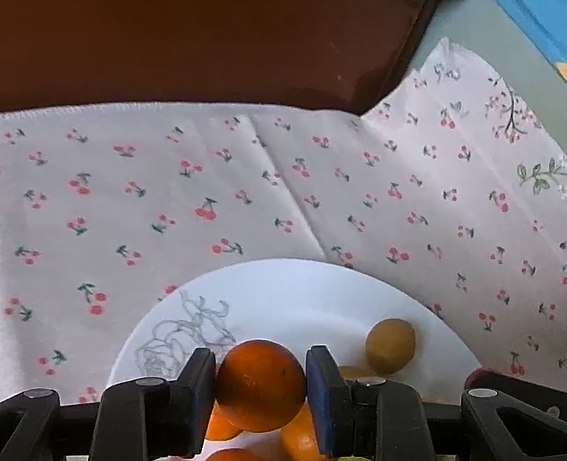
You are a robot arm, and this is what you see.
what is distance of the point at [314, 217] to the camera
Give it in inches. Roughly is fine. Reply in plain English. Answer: 13 inches from the camera.
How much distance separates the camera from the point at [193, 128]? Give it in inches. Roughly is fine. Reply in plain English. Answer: 13 inches, roughly.
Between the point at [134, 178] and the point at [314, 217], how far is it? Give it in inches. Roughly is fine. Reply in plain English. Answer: Close to 5 inches.
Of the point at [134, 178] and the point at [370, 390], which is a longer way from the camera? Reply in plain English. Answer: That's the point at [134, 178].
